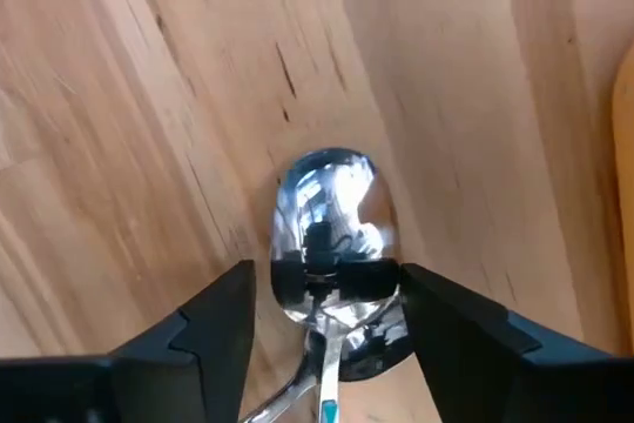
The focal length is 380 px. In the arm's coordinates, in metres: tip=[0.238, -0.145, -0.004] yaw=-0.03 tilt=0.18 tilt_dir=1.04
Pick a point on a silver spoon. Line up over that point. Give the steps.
Silver spoon: at (335, 268)
Spot straight below the gripper: (339, 276)
Gap right in the picture ≈ -0.002 m
Gap up in the picture ≈ 0.005 m
Picture right, in the arm's axes = (cos(yaw), sin(yaw)) = (cos(-0.03), sin(-0.03)) = (1.000, -0.030)
Picture up, in the arm's axes = (-sin(yaw), cos(yaw)) = (0.030, 1.000)
Move = gap right × picture right + gap up × picture up = -0.002 × (1.000, -0.030) + 0.005 × (0.030, 1.000) = (-0.002, 0.005) m
Target = tip + move = (0.238, -0.145) + (-0.002, 0.005) = (0.236, -0.140) m
Length of the move = √((-0.002)² + 0.005²) = 0.005 m
Lined up before the move (within 0.02 m)? 0.005 < 0.02, so yes
